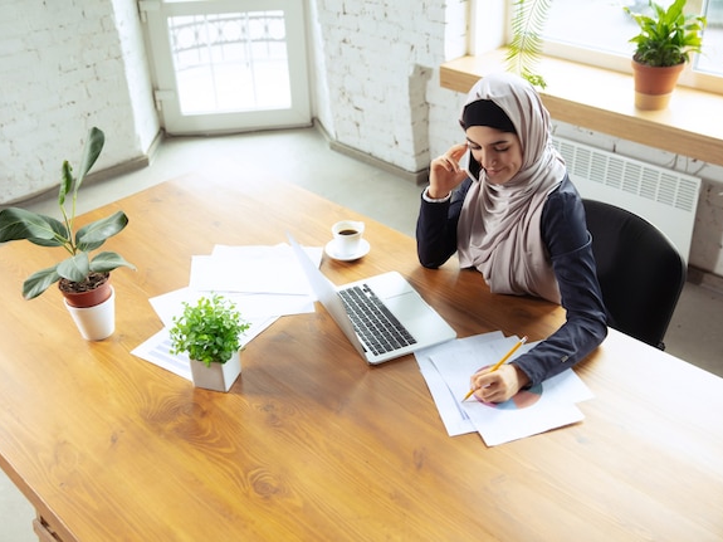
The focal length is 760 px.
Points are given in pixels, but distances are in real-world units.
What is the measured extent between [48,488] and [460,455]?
755 millimetres

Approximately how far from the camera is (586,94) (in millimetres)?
3059

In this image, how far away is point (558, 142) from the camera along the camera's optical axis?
10.7 feet

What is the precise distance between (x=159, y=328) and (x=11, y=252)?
0.62 meters

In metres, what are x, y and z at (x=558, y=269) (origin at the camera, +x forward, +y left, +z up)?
(1.68, -0.44, 0.00)

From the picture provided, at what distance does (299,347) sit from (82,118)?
2810mm

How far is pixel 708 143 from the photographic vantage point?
2628 millimetres

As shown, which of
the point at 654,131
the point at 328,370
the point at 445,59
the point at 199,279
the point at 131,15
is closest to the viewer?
the point at 328,370

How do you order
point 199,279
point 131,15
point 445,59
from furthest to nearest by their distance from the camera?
point 131,15 > point 445,59 > point 199,279

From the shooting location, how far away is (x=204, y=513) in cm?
131

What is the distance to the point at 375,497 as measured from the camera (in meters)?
1.32

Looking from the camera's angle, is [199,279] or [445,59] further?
[445,59]

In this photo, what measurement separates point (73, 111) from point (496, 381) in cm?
318

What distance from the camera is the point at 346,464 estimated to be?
54.7 inches

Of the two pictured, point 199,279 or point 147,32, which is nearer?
point 199,279

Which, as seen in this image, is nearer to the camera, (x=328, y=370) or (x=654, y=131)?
(x=328, y=370)

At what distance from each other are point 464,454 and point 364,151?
119 inches

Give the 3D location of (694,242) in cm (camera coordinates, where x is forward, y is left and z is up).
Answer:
(309, -136, 12)

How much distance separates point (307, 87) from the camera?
460 centimetres

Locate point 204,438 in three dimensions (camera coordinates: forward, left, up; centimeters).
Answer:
(147, 30, -32)

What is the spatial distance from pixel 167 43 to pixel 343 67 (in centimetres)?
111

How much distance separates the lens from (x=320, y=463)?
140cm

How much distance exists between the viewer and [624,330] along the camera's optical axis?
1.85m
